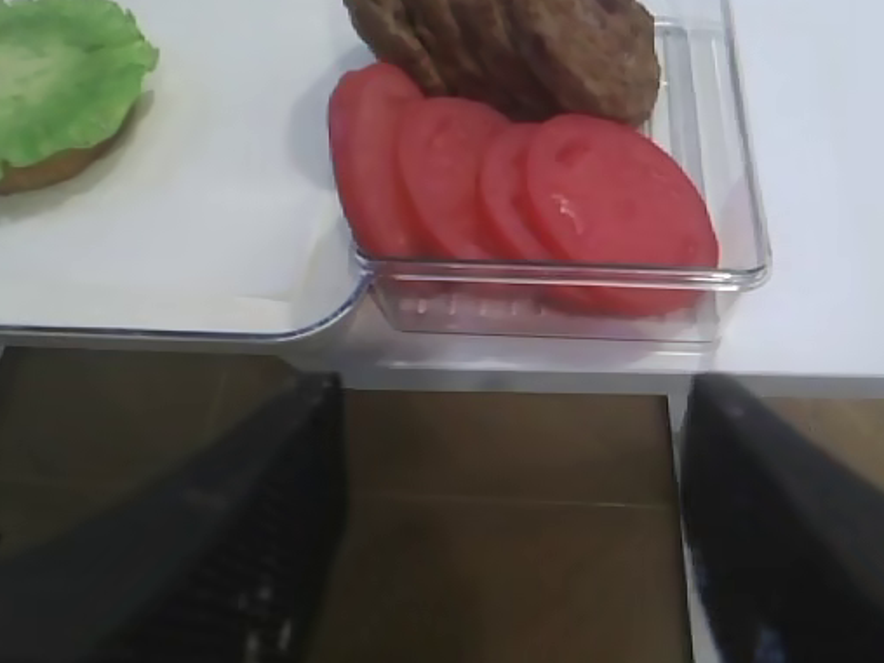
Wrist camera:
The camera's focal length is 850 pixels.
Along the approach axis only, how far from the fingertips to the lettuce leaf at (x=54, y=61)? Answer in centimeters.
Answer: roughly 26.5 cm
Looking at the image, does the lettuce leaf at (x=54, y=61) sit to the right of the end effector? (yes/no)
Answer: no
